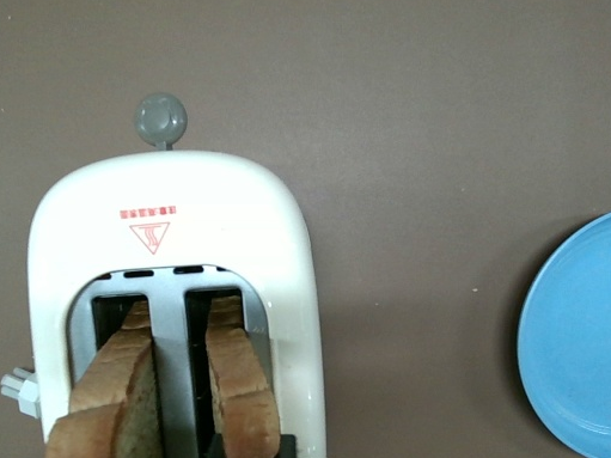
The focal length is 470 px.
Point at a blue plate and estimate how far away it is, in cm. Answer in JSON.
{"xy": [591, 317], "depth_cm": 35.1}
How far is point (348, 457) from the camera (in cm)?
37.1
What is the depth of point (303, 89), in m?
0.342
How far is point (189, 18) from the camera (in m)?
0.339
